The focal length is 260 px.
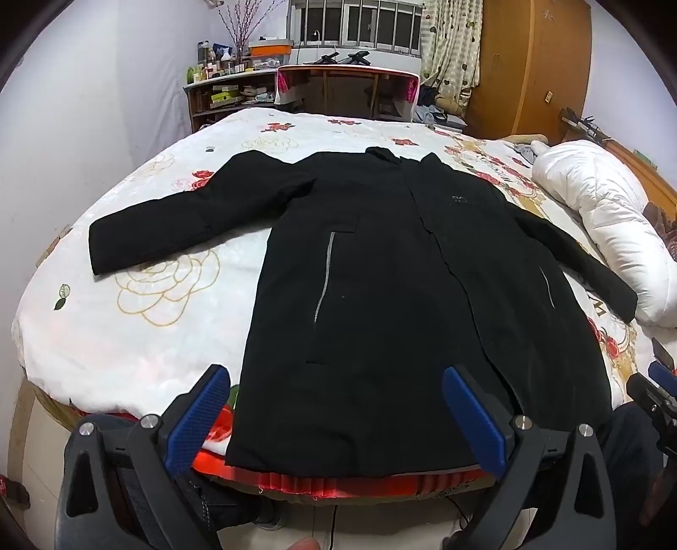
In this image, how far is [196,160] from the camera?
57.6cm

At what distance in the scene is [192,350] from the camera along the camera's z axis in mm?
250

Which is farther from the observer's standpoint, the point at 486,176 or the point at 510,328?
the point at 486,176

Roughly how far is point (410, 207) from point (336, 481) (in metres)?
0.406

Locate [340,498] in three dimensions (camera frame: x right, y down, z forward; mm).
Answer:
(6, 191, 182)

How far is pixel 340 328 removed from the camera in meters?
0.238

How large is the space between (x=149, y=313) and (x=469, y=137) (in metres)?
1.587

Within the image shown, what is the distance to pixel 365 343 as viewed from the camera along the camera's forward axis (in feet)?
0.731

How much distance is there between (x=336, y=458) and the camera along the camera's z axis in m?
0.163

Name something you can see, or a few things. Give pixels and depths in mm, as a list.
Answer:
- white blanket (147, 329): 257 mm
- desk (346, 91): 1584 mm
- long black coat (381, 296): 256 mm

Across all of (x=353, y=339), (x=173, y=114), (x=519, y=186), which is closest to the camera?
(x=353, y=339)

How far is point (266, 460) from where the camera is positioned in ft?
0.526

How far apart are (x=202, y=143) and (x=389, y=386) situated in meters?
0.851

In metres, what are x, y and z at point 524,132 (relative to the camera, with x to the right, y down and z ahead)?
(1.146, -0.952, 1.027)

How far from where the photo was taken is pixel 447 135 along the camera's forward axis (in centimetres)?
108.0

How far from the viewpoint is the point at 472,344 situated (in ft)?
0.719

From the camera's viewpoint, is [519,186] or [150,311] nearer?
[150,311]

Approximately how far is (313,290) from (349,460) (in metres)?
0.170
